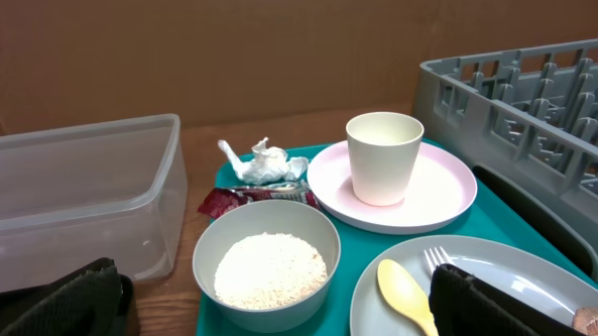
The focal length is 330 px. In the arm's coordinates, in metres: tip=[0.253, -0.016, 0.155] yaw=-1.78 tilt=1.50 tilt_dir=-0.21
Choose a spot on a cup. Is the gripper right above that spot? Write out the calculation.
Cup: pixel (383, 133)
Going straight down, the gripper lands: below the image
Gap right in the image: about 0.113 m
Gap up in the image: about 0.263 m
Image right, in the arm's axes = (cos(yaw), sin(yaw)) = (cos(-1.78), sin(-1.78)) = (-0.208, -0.978)
Image up, in the arm's axes = (-sin(yaw), cos(yaw)) = (0.978, -0.208)
Move = gap right * image right + gap up * image up = 0.113 * (-0.208, -0.978) + 0.263 * (0.978, -0.208) = (0.234, -0.165) m
Target = tip + move = (0.253, -0.016) + (0.234, -0.165) = (0.487, -0.181) m
Distance to move = sqrt(0.234^2 + (-0.165)^2) = 0.286 m
Lined up (within 0.02 m)? 0.286 >= 0.02, so no
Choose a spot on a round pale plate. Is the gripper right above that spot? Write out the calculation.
Round pale plate: pixel (442, 189)
Going straight down, the gripper lands: below the image
Gap right in the image: about 0.179 m
Gap up in the image: about 0.240 m
Image right, in the arm's axes = (cos(yaw), sin(yaw)) = (cos(-1.78), sin(-1.78)) = (-0.208, -0.978)
Image up, in the arm's axes = (-sin(yaw), cos(yaw)) = (0.978, -0.208)
Move = gap right * image right + gap up * image up = 0.179 * (-0.208, -0.978) + 0.240 * (0.978, -0.208) = (0.197, -0.225) m
Target = tip + move = (0.253, -0.016) + (0.197, -0.225) = (0.450, -0.241) m
Distance to move = sqrt(0.197^2 + (-0.225)^2) = 0.299 m
Lined up (within 0.02 m)? 0.299 >= 0.02, so no
